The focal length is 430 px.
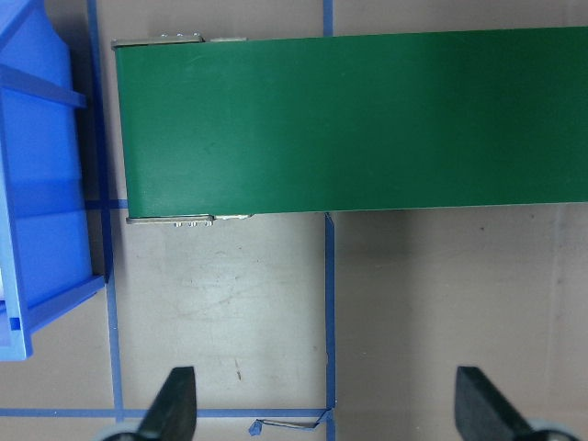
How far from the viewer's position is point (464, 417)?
13.8 cm

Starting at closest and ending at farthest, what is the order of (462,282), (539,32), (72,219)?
(539,32), (72,219), (462,282)

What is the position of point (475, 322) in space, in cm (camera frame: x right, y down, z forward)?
(19.3, 10.9, 46.0)

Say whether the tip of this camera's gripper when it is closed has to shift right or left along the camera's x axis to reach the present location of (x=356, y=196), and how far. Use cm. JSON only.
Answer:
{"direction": "right", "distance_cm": 4.1}

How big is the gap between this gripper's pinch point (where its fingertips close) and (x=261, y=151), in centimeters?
25.2

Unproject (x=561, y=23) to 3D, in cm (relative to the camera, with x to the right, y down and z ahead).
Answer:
(26.4, -19.8, 42.2)

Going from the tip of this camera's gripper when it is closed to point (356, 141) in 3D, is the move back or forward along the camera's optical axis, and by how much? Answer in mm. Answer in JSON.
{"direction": "forward", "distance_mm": 215}

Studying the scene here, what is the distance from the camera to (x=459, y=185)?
0.376m

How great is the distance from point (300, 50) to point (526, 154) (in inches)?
8.53

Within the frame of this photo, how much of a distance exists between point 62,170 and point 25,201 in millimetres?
67

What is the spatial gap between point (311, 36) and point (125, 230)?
0.918 ft

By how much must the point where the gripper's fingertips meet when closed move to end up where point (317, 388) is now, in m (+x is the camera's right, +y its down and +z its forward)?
(0.011, 0.126, 0.312)

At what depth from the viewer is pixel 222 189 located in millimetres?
381

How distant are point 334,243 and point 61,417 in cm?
36.9

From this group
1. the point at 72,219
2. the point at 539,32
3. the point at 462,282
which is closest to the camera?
the point at 539,32

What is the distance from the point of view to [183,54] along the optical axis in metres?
0.368

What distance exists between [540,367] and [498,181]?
23.3 cm

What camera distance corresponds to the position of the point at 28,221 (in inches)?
13.87

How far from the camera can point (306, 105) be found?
0.373 meters

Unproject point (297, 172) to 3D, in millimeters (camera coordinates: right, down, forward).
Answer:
(1, -44, 378)

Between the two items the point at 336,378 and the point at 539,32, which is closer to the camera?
the point at 539,32

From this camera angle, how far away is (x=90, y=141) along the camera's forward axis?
0.445 meters

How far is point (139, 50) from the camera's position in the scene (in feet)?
1.204

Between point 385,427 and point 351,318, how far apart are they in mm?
132

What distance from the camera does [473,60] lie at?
366mm

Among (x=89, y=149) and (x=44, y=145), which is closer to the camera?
(x=44, y=145)

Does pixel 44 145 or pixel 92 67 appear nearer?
pixel 44 145
